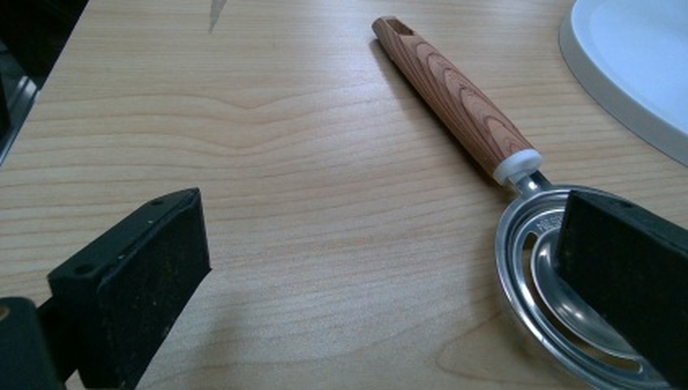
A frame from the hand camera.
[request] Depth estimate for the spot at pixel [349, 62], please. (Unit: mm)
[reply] 188mm, roughly.
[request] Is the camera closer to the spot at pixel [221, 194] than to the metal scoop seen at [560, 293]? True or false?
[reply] false
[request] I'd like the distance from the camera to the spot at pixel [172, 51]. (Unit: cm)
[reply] About 18.3cm.
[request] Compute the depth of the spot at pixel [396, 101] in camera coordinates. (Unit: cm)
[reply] The spot at pixel [396, 101] sits about 17.2cm away.
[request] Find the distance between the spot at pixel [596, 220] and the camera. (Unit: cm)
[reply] Its depth is about 8.1cm.
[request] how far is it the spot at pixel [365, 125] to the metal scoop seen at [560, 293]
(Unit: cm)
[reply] Approximately 9.9cm.
